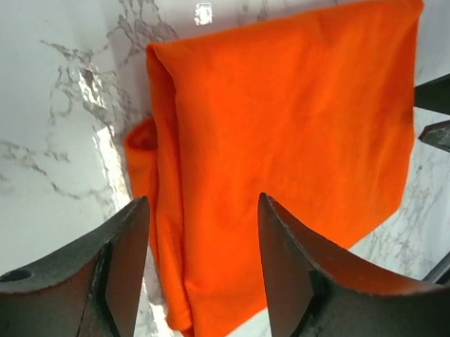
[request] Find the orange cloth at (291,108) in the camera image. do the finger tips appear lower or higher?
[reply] Lower.
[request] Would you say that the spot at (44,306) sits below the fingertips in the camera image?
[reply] Yes.
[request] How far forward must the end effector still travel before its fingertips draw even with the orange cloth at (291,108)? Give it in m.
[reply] About 0.083 m.
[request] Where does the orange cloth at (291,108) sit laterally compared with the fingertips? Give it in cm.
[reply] 5.3 cm to the right.
